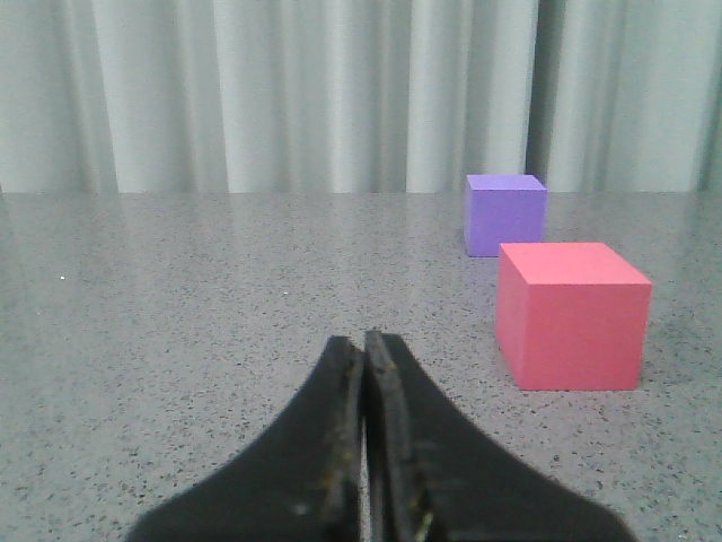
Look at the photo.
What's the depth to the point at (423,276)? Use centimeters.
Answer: 44.0
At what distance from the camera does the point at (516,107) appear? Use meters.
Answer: 0.670
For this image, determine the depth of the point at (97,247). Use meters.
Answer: 0.518
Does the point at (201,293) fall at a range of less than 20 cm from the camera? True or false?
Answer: false
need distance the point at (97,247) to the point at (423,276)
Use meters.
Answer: 0.306
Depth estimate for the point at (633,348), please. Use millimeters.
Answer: 283
